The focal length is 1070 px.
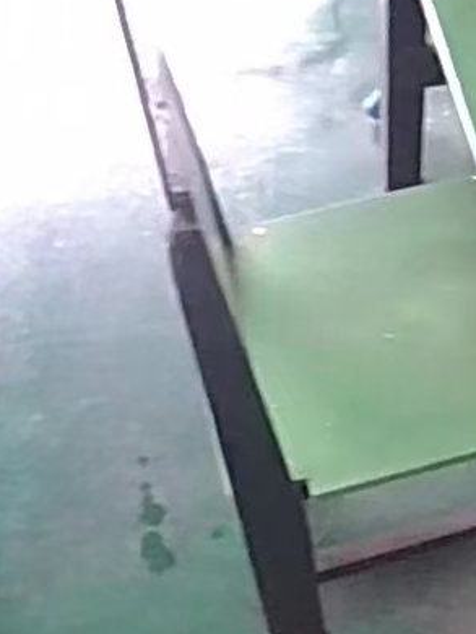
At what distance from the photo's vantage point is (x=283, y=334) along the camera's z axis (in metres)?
1.094

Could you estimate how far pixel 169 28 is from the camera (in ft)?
6.776

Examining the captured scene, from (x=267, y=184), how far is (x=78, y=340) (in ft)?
1.243

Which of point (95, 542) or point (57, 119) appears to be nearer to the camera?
point (95, 542)

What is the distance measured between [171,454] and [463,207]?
1.757 ft

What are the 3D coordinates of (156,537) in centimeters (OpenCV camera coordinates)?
(-9.8, 27.0, 137.5)

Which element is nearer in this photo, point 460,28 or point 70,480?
point 460,28

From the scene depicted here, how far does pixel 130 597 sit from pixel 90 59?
1.091 metres

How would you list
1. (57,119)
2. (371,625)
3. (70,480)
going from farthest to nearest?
(57,119) → (70,480) → (371,625)

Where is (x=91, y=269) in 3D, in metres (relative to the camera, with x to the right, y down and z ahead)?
(-0.213, -0.072, 1.595)

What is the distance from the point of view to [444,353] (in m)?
1.041

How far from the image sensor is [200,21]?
82.12 inches

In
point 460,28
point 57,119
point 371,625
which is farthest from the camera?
point 57,119

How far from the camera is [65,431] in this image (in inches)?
57.29

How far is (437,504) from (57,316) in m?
0.626

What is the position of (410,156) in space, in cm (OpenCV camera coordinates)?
(24.8, -23.0, 151.5)

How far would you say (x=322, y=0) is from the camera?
2062 mm

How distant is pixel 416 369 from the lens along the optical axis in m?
1.044

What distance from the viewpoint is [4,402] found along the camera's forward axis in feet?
4.891

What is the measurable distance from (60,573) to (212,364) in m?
0.690

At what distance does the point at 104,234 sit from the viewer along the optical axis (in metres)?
1.620

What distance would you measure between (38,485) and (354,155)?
671 millimetres

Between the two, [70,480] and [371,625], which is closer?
[371,625]
